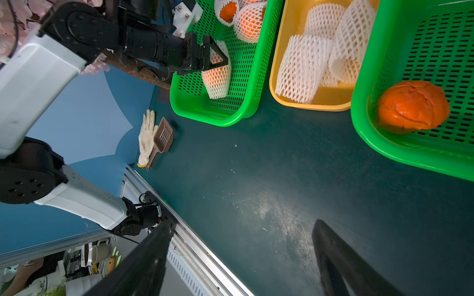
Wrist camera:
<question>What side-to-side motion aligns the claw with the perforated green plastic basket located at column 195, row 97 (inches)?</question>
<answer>Left: 5 inches.</answer>
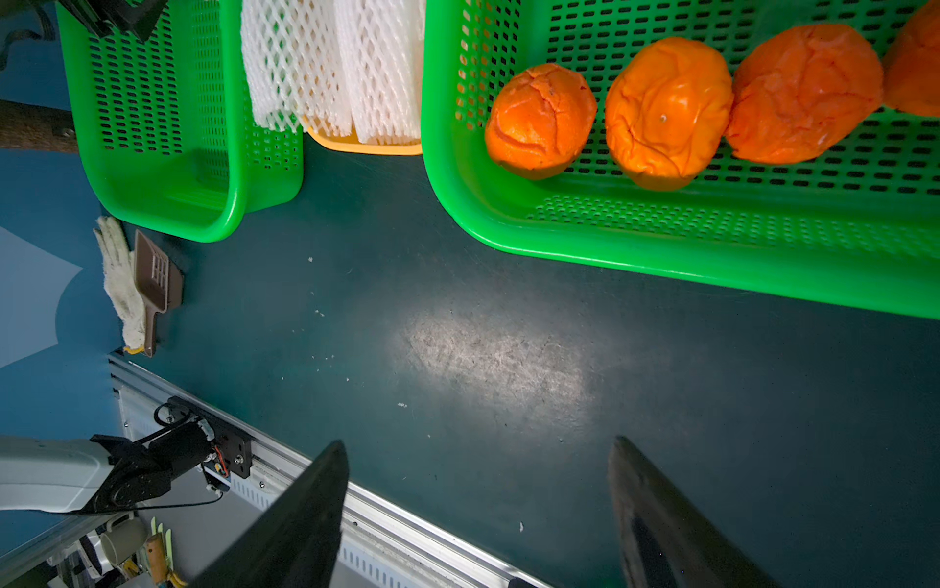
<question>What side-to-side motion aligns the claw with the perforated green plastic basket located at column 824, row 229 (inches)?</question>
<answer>Right: 8 inches.</answer>
